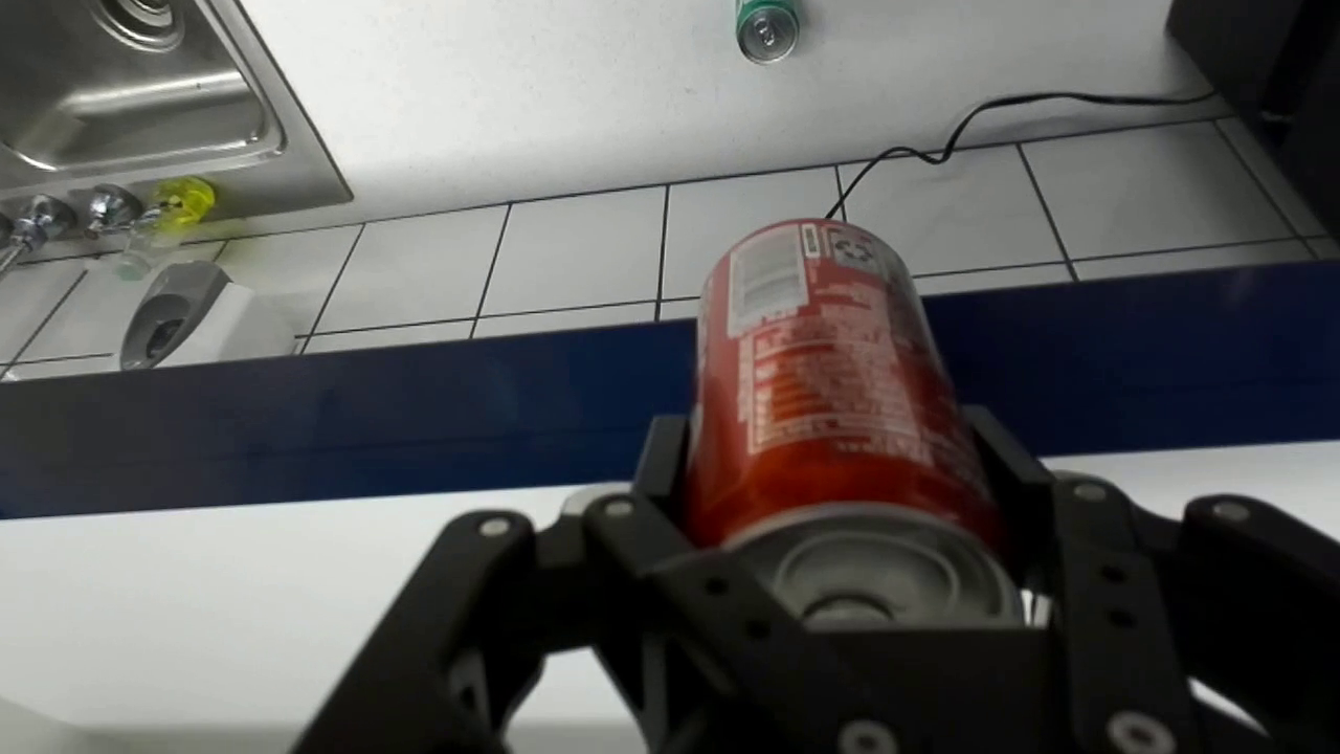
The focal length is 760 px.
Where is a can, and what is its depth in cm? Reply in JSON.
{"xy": [834, 467], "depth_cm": 12.4}
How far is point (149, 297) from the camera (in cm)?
77.0
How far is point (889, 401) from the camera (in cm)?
13.5
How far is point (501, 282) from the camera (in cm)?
87.6
